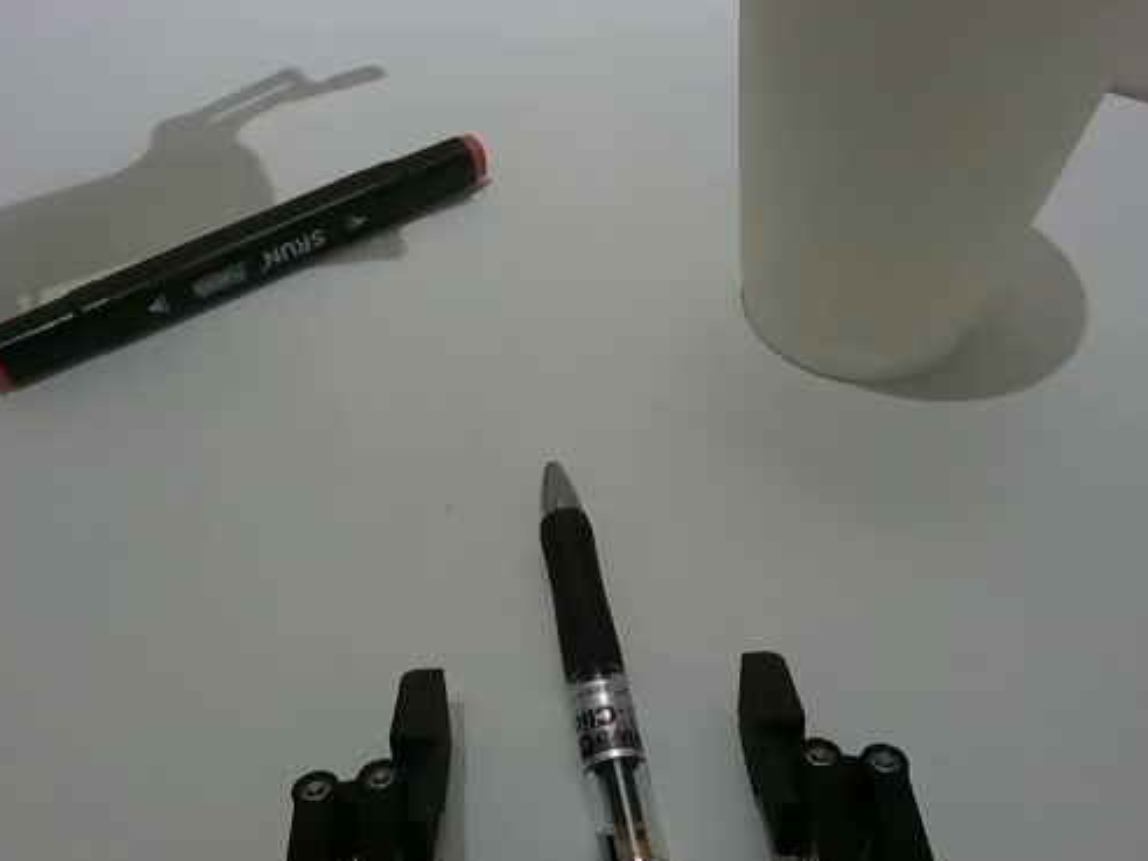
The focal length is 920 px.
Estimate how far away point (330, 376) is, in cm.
25.2
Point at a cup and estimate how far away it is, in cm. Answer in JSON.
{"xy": [936, 15], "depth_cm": 15.8}
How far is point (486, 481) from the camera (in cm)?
23.1
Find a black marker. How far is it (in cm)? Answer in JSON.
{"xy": [113, 311], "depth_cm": 25.0}
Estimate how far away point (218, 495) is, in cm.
22.8
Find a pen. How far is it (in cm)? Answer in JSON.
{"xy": [614, 768], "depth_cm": 17.2}
